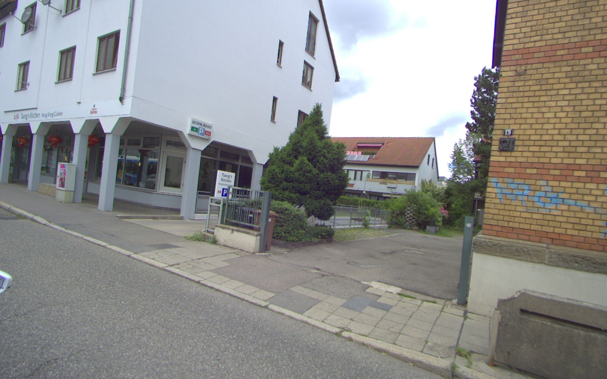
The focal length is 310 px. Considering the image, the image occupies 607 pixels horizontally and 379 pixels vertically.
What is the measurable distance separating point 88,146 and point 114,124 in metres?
5.01

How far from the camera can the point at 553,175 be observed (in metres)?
4.33

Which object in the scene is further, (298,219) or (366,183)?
(366,183)

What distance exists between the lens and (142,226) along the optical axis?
9.28 meters

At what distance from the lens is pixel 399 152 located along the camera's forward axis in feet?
125

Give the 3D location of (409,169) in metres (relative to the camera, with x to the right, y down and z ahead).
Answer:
(11.80, -3.10, 35.16)

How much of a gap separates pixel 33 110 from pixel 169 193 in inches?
299

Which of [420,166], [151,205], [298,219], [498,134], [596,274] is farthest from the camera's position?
[420,166]

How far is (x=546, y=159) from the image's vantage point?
4.38 meters

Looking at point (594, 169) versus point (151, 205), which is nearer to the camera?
point (594, 169)

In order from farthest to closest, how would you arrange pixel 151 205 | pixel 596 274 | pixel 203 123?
pixel 151 205 > pixel 203 123 > pixel 596 274

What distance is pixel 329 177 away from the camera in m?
9.44

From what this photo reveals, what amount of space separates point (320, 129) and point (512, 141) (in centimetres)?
657

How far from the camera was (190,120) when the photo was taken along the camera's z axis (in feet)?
38.5

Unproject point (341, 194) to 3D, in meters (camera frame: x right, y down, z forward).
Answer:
(1.25, -0.13, 10.63)

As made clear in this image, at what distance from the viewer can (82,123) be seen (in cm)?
1174

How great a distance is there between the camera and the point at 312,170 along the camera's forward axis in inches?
376

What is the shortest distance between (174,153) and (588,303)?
13737 millimetres

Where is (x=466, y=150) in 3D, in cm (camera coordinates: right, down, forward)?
(1998, -565, 3856)

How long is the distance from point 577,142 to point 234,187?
288 inches

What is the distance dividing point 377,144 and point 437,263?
34.8 m

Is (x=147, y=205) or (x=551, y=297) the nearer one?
(x=551, y=297)

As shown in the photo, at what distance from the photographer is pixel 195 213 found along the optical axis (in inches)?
493
